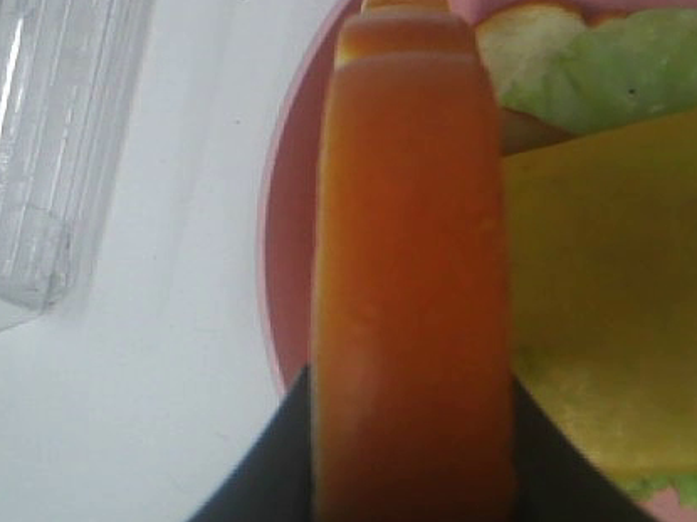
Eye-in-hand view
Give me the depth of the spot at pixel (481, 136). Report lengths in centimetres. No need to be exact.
Estimated at 8cm.
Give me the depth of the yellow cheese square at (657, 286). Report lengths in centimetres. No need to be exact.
Estimated at 18cm.
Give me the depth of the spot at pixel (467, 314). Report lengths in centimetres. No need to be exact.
Estimated at 7cm.
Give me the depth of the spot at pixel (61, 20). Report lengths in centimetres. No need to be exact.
Estimated at 28cm.
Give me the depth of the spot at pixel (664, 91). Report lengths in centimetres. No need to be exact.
Estimated at 19cm.
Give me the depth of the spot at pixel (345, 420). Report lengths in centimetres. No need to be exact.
Estimated at 7cm.
